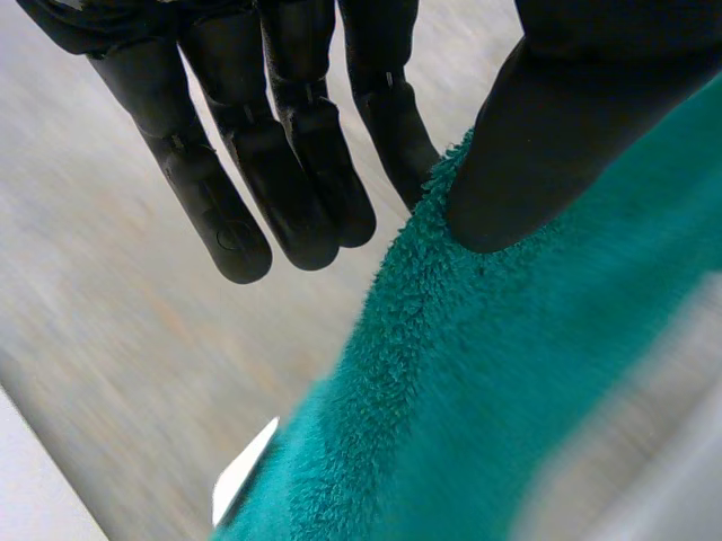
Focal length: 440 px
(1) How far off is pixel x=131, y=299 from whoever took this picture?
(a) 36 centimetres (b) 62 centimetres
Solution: b
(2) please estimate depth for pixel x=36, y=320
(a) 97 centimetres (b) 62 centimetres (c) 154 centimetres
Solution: b
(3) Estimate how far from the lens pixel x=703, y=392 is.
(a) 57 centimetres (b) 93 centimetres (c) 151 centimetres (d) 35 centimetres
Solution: a
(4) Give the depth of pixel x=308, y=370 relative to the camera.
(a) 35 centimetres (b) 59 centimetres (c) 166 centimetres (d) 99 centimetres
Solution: b
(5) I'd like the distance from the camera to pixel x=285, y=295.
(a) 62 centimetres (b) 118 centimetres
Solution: a
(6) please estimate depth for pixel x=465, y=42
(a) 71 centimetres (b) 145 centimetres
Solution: a
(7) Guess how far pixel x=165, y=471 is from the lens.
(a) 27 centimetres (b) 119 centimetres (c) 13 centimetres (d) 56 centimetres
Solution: d
